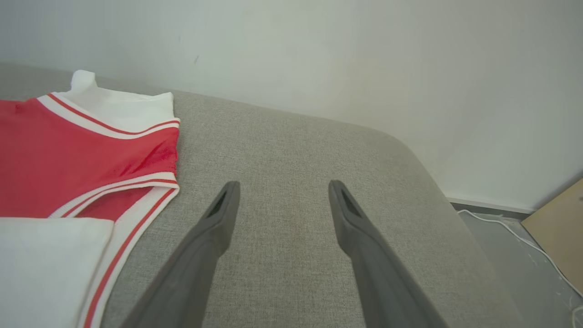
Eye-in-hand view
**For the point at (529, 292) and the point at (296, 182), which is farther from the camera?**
the point at (529, 292)

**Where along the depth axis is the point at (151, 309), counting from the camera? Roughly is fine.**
roughly 2 inches

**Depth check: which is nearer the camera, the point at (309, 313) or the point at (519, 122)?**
the point at (309, 313)

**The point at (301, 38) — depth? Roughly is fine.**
roughly 18 inches

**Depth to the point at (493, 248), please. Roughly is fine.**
roughly 29 inches

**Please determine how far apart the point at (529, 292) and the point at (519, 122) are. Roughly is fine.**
roughly 21 inches

